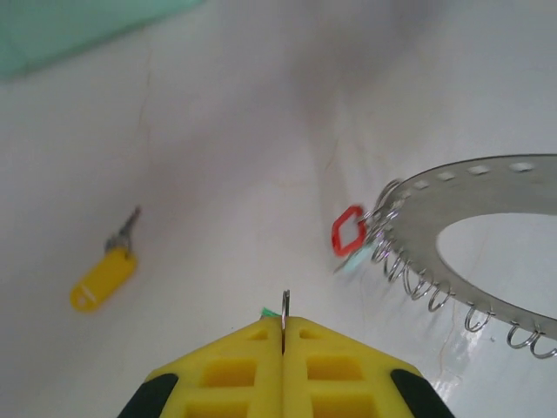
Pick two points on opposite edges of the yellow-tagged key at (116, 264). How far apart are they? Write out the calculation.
Real span ≈ 2.2 cm
Endpoints: (104, 256), (130, 275)
Span in the image = √((130 − 104)² + (275 − 256)²) = 32 px
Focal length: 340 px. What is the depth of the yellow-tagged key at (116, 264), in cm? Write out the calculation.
Distance = focal length × real span / span in the image = 340 × 2.2 / 32 = 23.4 cm
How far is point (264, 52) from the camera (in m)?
0.325
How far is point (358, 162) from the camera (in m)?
0.278
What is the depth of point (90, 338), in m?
0.212
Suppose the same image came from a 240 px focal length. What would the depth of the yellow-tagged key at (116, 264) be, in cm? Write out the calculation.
Distance = focal length × real span / span in the image = 240 × 2.2 / 32 = 16.5 cm
